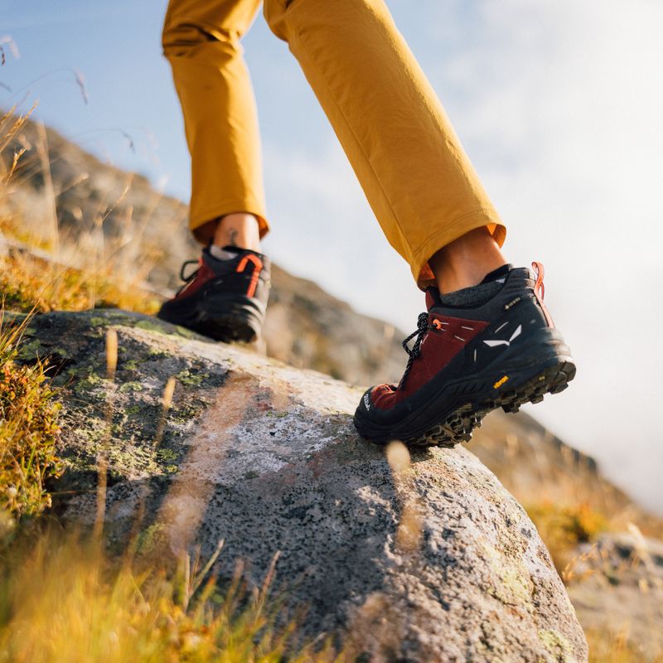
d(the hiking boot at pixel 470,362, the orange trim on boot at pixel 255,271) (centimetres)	47.4
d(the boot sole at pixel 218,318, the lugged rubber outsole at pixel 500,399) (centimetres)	55.4
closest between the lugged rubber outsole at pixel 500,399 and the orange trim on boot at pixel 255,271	lugged rubber outsole
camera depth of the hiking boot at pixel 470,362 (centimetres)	82.7
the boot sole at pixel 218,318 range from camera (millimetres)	1210
